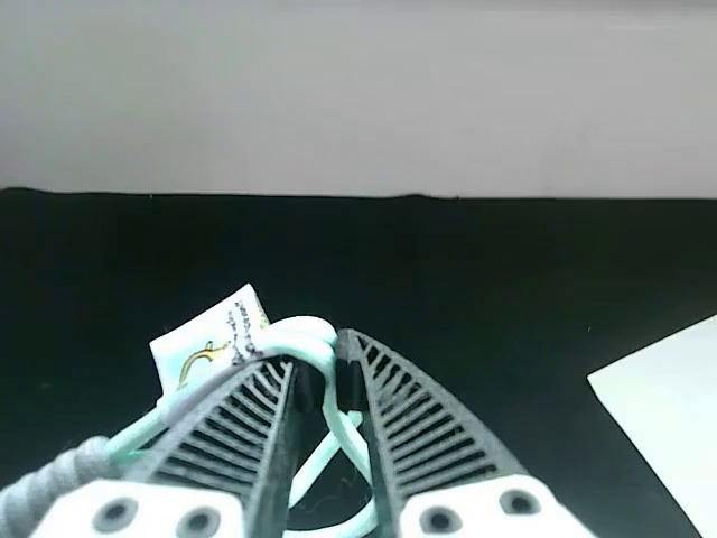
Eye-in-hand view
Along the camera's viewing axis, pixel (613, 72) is 49.6 centimeters out.
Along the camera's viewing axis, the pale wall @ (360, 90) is 49.4 centimeters out.
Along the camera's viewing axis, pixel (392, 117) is 51.7 centimeters out.
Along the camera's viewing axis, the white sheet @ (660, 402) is 44.7 centimeters out.
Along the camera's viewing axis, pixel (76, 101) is 50.2 centimeters out.
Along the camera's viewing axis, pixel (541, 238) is 58.0 centimeters out.
